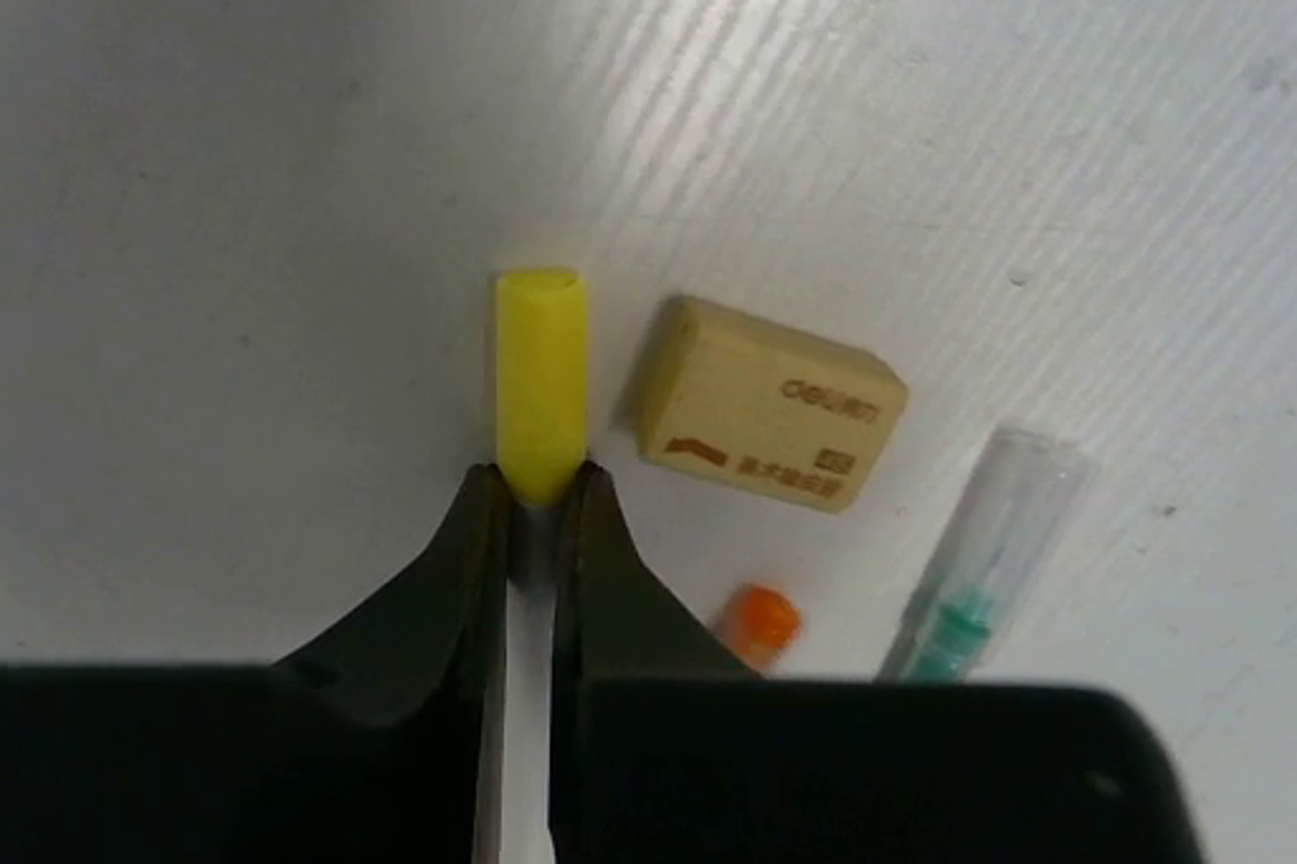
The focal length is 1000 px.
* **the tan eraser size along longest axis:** 35 mm.
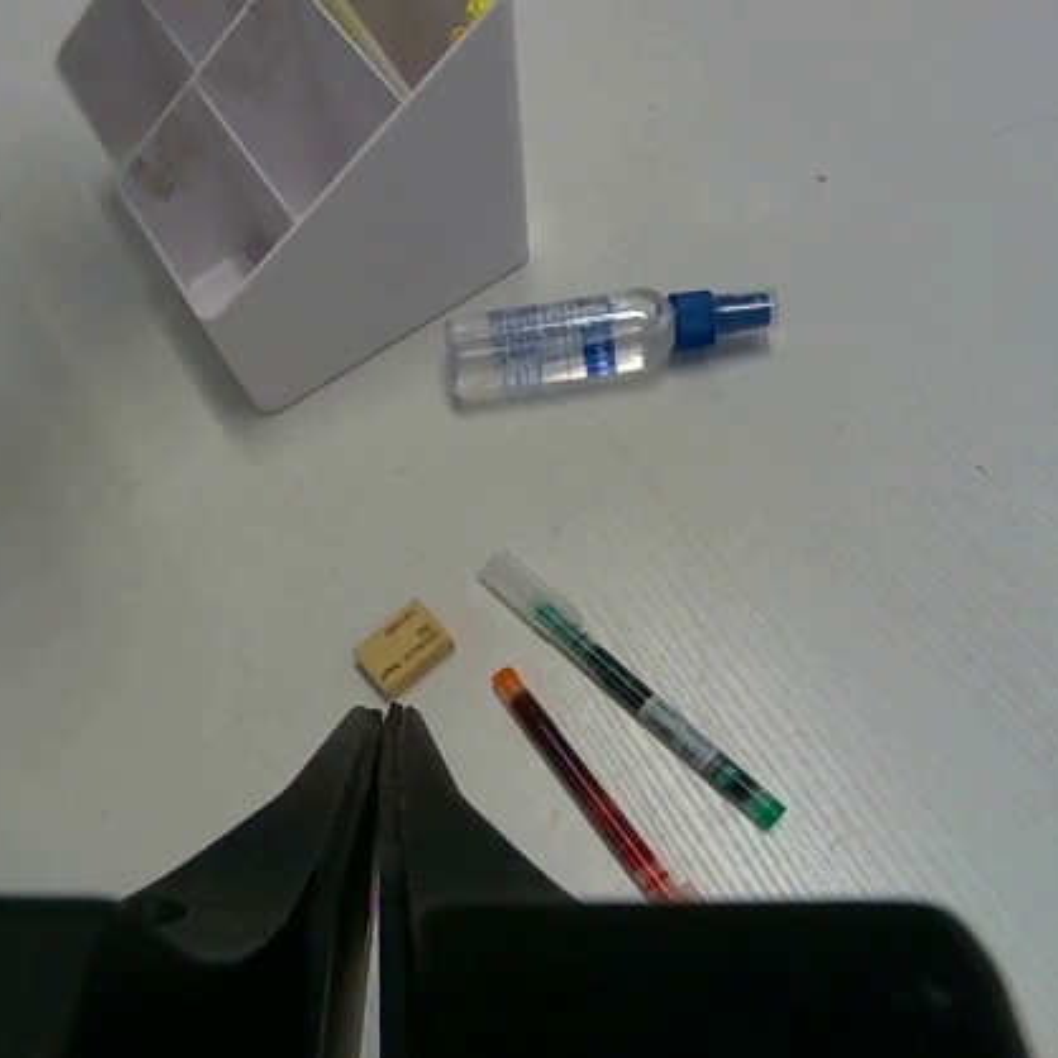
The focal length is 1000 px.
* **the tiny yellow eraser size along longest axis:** 34 mm.
